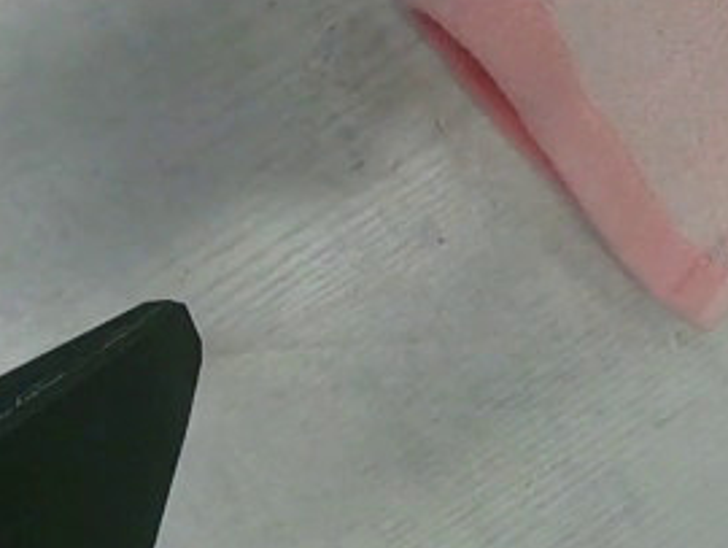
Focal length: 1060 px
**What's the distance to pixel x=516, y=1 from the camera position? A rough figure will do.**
about 0.23 meters

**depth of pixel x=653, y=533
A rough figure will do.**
about 0.28 meters

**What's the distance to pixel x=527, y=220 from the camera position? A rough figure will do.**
about 0.25 meters

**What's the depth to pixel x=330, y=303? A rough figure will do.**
about 0.24 meters

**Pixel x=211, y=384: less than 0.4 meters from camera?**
yes

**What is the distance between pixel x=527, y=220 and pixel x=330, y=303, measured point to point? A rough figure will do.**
about 0.05 meters

